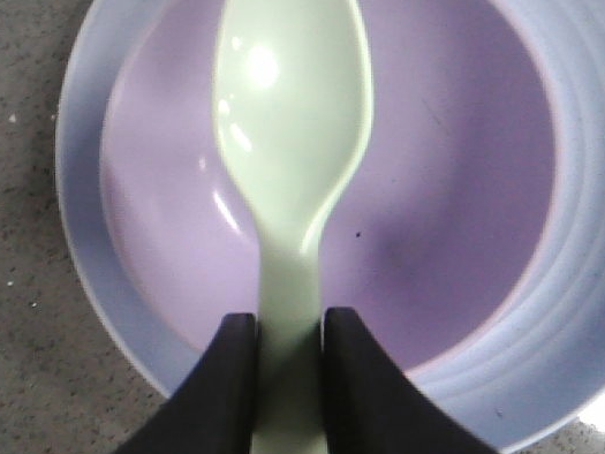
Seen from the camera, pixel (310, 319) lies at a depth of 0.11 meters.
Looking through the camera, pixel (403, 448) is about 0.07 meters away.
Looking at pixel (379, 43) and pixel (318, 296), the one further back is pixel (379, 43).
